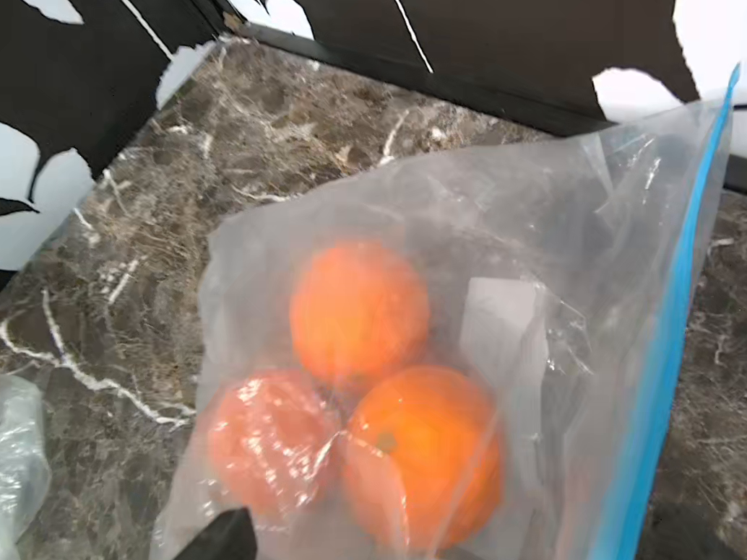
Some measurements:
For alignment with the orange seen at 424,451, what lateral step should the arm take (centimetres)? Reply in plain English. The TCP must translate sideways to align with the orange seen at 424,451, by 1.0 centimeters left.
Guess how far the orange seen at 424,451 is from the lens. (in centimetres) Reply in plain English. The picture puts the orange seen at 424,451 at a depth of 21.1 centimeters.
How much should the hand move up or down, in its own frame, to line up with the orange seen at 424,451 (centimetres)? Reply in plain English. The TCP, moving up or down in gripper coordinates to center on the orange seen at 424,451, needs to go 7.8 centimeters down.
